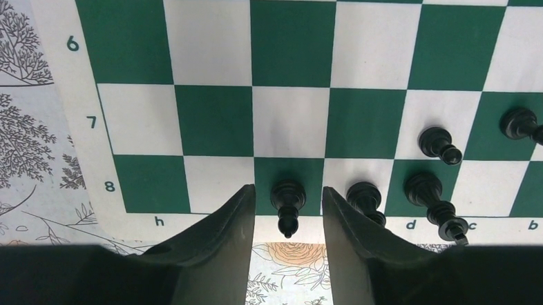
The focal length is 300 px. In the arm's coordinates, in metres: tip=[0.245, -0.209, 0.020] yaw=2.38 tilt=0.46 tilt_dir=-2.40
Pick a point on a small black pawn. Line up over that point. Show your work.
Small black pawn: pixel (519, 127)
Going straight down, the gripper lands at: (289, 184)
Gap right in the picture ≈ 0.111 m
Gap up in the picture ≈ 0.033 m
Picture right, in the arm's axes = (cos(yaw), sin(yaw)) = (cos(2.38), sin(2.38)) = (-0.724, 0.690)
Picture up, in the arm's axes = (-sin(yaw), cos(yaw)) = (-0.690, -0.724)
Move = gap right × picture right + gap up × picture up = 0.111 × (-0.724, 0.690) + 0.033 × (-0.690, -0.724) = (-0.103, 0.053) m
Goal = tip + move = (0.245, -0.209) + (-0.103, 0.053) = (0.142, -0.156) m
Distance to move = √((-0.103)² + 0.053²) = 0.116 m
Lined up before the move (within 0.02 m)? 0.116 ≥ 0.02, so no
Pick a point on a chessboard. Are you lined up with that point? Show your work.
Chessboard: pixel (235, 86)
Going straight down, the gripper lands at: (289, 184)
Gap right in the picture ≈ -0.026 m
Gap up in the picture ≈ 0.050 m
Picture right, in the arm's axes = (cos(yaw), sin(yaw)) = (cos(2.38), sin(2.38)) = (-0.724, 0.690)
Picture up, in the arm's axes = (-sin(yaw), cos(yaw)) = (-0.690, -0.724)
Move = gap right × picture right + gap up × picture up = -0.026 × (-0.724, 0.690) + 0.050 × (-0.690, -0.724) = (-0.016, -0.054) m
Goal = tip + move = (0.245, -0.209) + (-0.016, -0.054) = (0.229, -0.263) m
Distance to move = √((-0.016)² + (-0.054)²) = 0.056 m
Lined up (within 0.02 m)? 0.056 ≥ 0.02, so no
